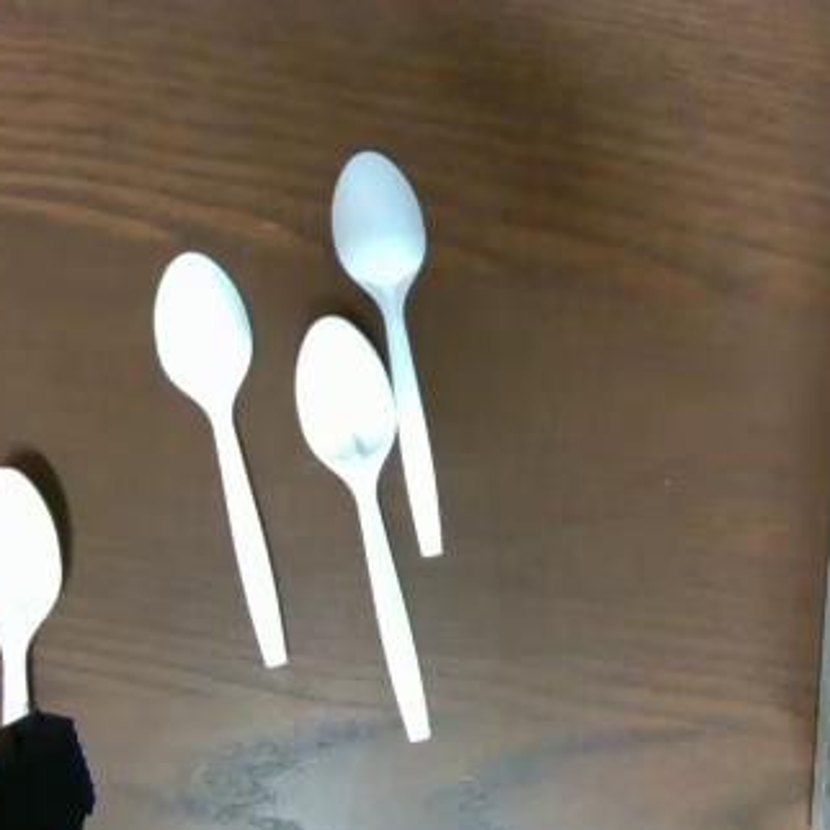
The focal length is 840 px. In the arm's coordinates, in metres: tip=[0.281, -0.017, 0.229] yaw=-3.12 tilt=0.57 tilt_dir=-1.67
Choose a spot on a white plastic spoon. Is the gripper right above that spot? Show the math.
White plastic spoon: pixel (9, 558)
Where the gripper would land: (412, 618)
Error right in the picture ≈ -0.157 m
Error up in the picture ≈ 0.021 m
Picture right, in the arm's axes = (cos(yaw), sin(yaw)) = (cos(-3.12), sin(-3.12)) = (-1.000, -0.022)
Picture up, in the arm's axes = (-sin(yaw), cos(yaw)) = (0.022, -1.000)
Move = error right × picture right + error up × picture up = -0.157 × (-1.000, -0.022) + 0.021 × (0.022, -1.000) = (0.157, -0.018) m
New position = tip + move = (0.281, -0.017) + (0.157, -0.018) = (0.438, -0.035) m
Distance to move = √(0.157² + (-0.018)²) = 0.158 m
Lined up (within 0.02 m)? 0.158 ≥ 0.02, so no
